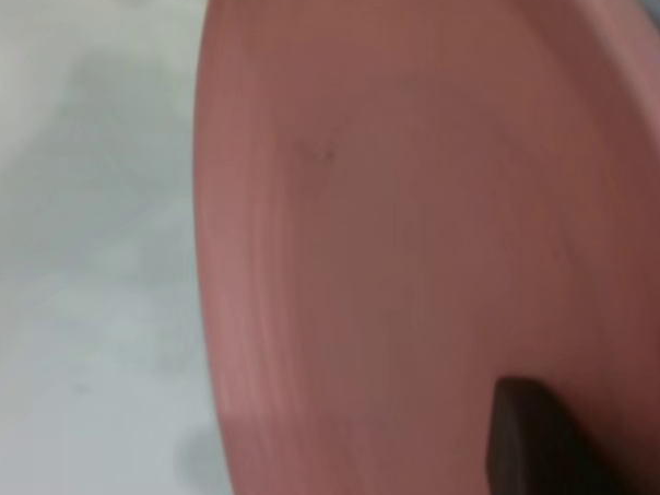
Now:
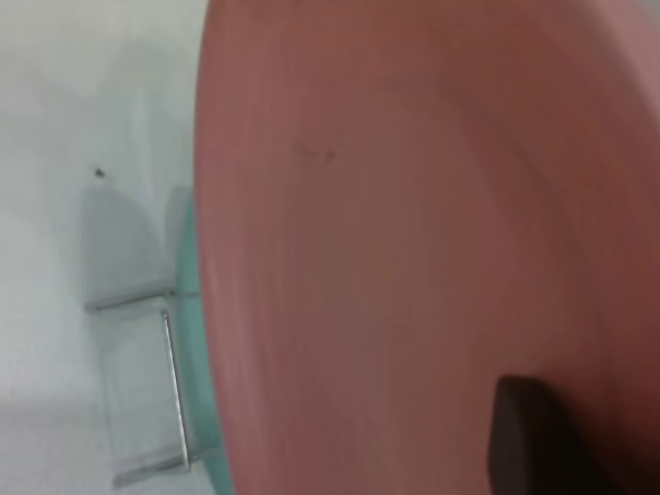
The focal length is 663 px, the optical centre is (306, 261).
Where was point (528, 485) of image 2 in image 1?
on the gripper
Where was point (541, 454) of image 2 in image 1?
on the gripper
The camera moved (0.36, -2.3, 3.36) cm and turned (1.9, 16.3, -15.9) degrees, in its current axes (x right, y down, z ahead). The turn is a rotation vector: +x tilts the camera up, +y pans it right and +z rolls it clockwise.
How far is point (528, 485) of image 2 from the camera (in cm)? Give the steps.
Match in image 1: it moves with the camera, so can't triangulate
Depth by eye: about 9.1 cm
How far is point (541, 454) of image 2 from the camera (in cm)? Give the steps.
Match in image 1: it moves with the camera, so can't triangulate
Depth by eye: about 9.7 cm
